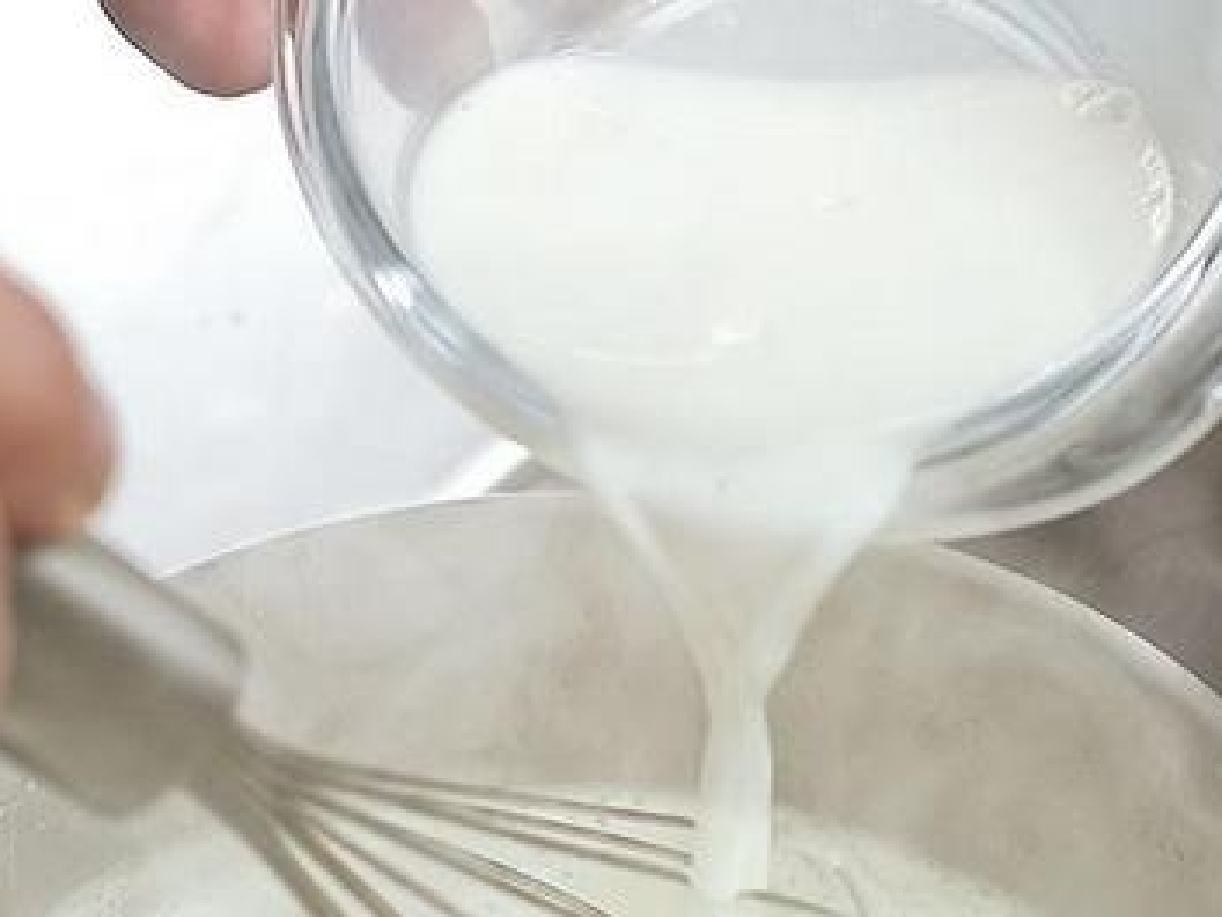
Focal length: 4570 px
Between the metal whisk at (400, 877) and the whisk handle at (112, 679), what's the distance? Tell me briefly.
The Euclidean distance from the metal whisk at (400, 877) to the whisk handle at (112, 679) measures 7.5cm.
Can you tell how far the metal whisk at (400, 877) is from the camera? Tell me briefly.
Looking through the camera, the metal whisk at (400, 877) is about 46.2cm away.
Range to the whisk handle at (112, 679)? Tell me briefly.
The whisk handle at (112, 679) lies at roughly 39.4cm from the camera.
